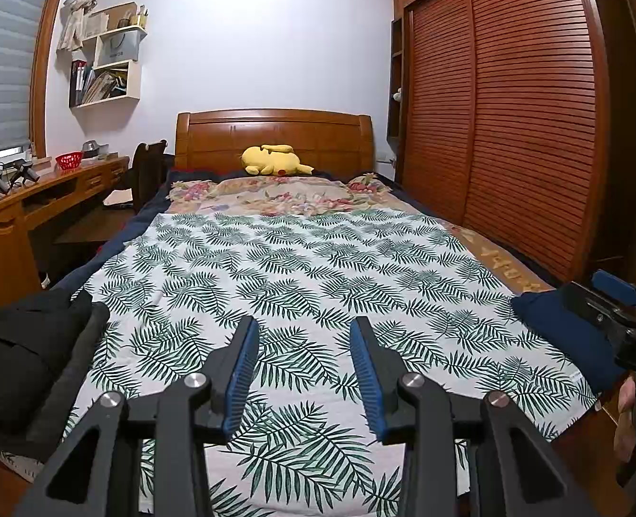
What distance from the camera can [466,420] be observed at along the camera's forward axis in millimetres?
65

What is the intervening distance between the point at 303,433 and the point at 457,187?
133.3 centimetres

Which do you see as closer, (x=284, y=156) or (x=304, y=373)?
(x=304, y=373)

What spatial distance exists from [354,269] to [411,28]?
5.743ft

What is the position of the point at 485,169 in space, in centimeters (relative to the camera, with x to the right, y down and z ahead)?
(74.1, -38.5, 109.3)

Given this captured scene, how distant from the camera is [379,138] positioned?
2.177 meters

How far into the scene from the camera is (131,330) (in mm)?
477

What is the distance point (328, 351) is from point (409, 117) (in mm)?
1720

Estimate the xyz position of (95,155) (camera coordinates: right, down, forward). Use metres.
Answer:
(-1.691, -0.776, 1.651)

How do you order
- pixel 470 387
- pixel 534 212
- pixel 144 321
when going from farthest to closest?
1. pixel 534 212
2. pixel 144 321
3. pixel 470 387

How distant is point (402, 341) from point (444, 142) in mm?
1256

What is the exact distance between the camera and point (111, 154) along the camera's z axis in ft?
5.572

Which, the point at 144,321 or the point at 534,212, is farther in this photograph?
the point at 534,212

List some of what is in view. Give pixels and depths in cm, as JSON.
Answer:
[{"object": "headboard", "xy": [274, 137], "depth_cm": 192.1}]

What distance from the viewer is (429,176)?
5.129 feet

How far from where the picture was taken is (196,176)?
66.13 inches

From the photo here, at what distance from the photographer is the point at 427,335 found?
56.3 cm

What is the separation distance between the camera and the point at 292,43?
1.743m
